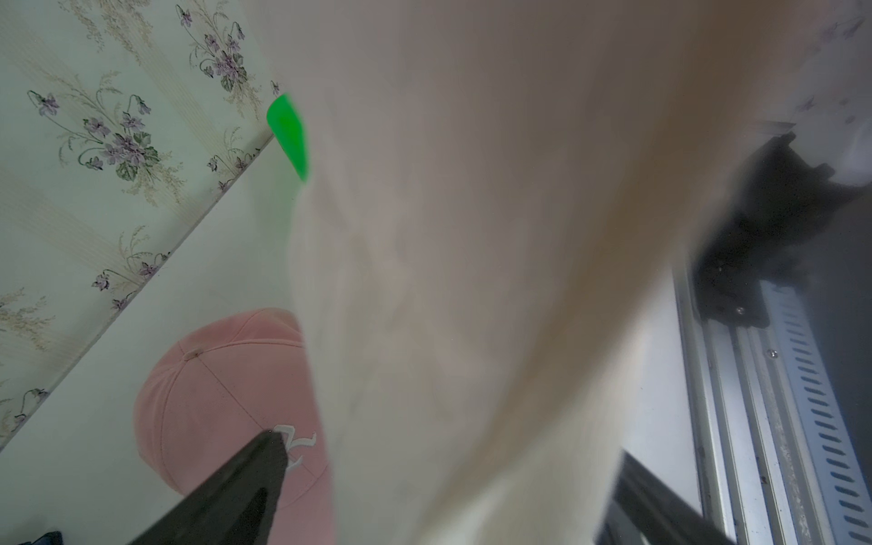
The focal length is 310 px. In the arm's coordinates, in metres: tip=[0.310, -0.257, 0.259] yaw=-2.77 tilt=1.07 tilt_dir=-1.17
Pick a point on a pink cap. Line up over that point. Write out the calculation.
Pink cap: pixel (222, 392)
Spot straight below the gripper: (444, 476)
Offset right in the image: about -0.176 m
Offset up in the image: about 0.050 m
Image right, in the arm's axes = (cos(yaw), sin(yaw)) = (cos(-2.77), sin(-2.77)) = (-0.932, -0.363)
Image up, in the arm's axes = (-sin(yaw), cos(yaw)) = (0.363, -0.932)
Move = offset right * image right + offset up * image up = -0.176 * (-0.932, -0.363) + 0.050 * (0.363, -0.932) = (0.182, 0.017) m
Goal = tip + move = (0.310, -0.257) + (0.182, 0.017) = (0.492, -0.240) m
Distance to move = sqrt(0.182^2 + 0.017^2) = 0.183 m
Lined up to begin with (within 0.02 m)? 0.183 >= 0.02, so no
